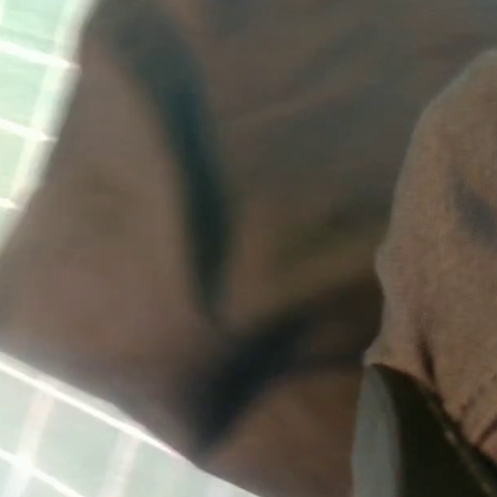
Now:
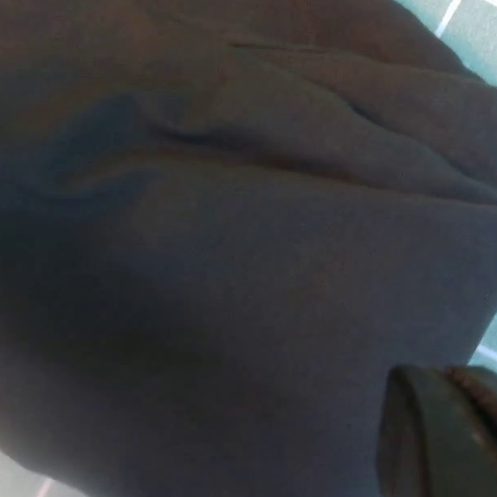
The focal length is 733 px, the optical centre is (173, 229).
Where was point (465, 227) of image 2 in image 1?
out of view
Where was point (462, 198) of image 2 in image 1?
out of view
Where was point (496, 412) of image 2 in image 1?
on the gripper
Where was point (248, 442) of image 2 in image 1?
out of view
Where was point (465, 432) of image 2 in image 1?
on the gripper
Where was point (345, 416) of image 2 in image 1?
out of view
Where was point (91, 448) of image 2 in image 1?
out of view
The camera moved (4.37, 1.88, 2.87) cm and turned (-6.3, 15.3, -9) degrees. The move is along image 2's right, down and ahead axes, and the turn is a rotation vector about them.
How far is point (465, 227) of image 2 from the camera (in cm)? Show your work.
Match in image 1: out of view, so can't triangulate
Estimated depth ~ 26.1 cm
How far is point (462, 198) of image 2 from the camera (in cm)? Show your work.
Match in image 1: out of view, so can't triangulate
Estimated depth ~ 26.2 cm
